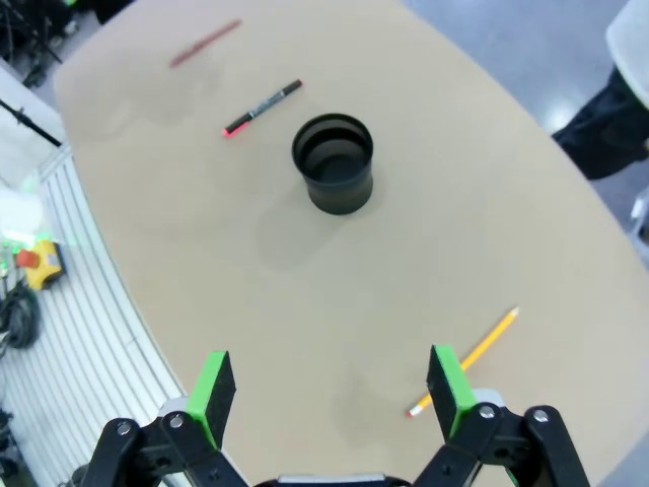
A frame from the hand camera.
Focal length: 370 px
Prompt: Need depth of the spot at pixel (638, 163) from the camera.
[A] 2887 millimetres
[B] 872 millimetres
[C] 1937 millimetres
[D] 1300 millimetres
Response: D

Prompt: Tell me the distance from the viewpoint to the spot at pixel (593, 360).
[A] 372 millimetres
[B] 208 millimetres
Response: A

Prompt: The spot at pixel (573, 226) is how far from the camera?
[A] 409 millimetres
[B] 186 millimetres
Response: A

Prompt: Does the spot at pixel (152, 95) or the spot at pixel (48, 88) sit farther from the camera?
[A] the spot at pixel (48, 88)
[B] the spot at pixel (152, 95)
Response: A

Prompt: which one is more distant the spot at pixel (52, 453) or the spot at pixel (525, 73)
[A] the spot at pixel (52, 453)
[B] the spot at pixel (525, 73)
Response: B

